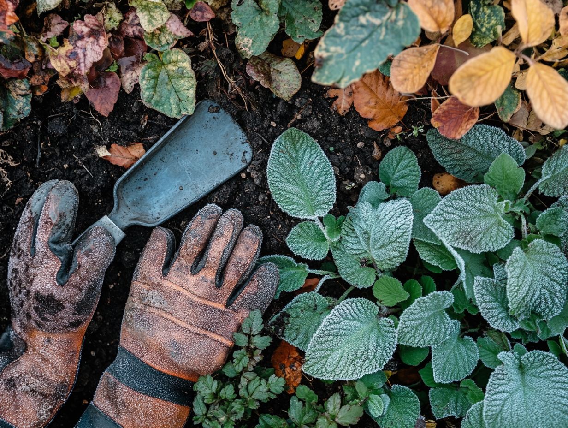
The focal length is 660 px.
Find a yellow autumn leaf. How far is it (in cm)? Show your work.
Pixel: (482, 77)
Endpoints: (457, 97), (514, 54)
Apparent size = sqrt((514 - 457)^2 + (97 - 54)^2) = 71 px
Actual size: about 5.5 cm
Depth = focal length * actual size / apparent size = 660 * 5.5 / 71 = 51.1 cm
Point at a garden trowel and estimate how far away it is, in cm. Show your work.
Pixel: (179, 170)
Endpoints: (75, 240), (235, 124)
Apparent size = sqrt((235 - 75)^2 + (240 - 124)^2) = 198 px
Actual size: about 20.6 cm
Depth = focal length * actual size / apparent size = 660 * 20.6 / 198 = 68.7 cm
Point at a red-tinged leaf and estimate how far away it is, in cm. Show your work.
Pixel: (123, 154)
Endpoints: (99, 156), (145, 151)
Apparent size = sqrt((145 - 99)^2 + (156 - 151)^2) = 46 px
Actual size: about 4.9 cm
Depth = focal length * actual size / apparent size = 660 * 4.9 / 46 = 70.3 cm
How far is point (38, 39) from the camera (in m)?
0.645
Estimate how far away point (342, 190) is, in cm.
69.9
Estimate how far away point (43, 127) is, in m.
0.692
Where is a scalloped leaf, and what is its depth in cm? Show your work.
Pixel: (474, 151)
Endpoints: (433, 153), (523, 148)
Apparent size = sqrt((523 - 433)^2 + (153 - 148)^2) = 90 px
Actual size: about 9.0 cm
Depth = focal length * actual size / apparent size = 660 * 9.0 / 90 = 66.0 cm
